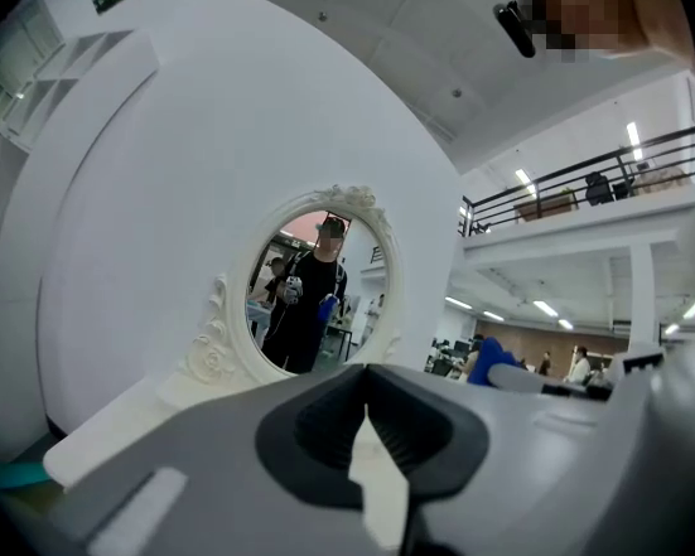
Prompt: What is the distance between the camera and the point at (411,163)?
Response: 739 mm.

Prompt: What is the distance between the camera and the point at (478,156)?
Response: 3139 mm.

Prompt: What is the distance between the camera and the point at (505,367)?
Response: 150 mm.

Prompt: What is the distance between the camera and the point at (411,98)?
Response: 3128 mm.

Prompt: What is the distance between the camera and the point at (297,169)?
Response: 565 mm.

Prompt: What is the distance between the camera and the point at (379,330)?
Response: 654 mm.

